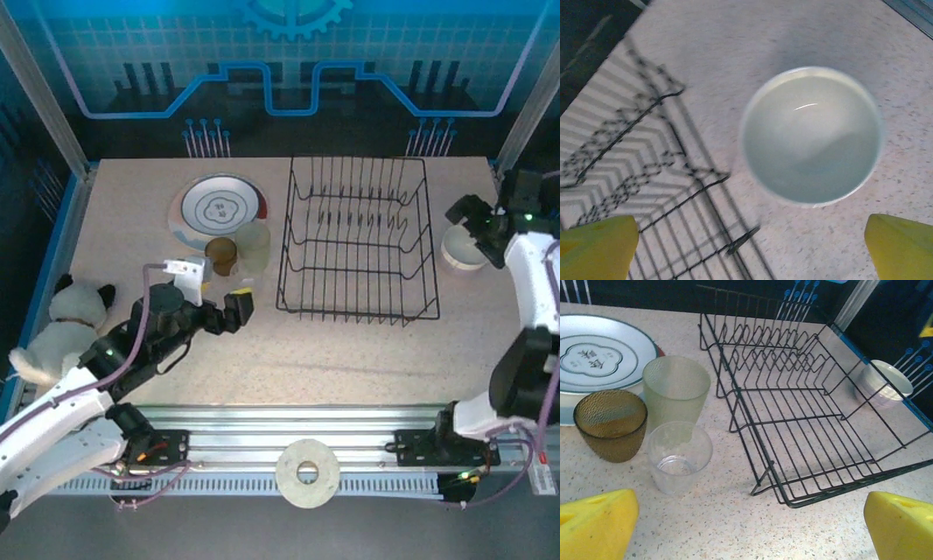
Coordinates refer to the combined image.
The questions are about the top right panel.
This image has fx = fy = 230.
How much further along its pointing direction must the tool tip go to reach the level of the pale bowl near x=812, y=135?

Approximately 0.177 m

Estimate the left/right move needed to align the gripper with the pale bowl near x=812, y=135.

0.075 m to the right

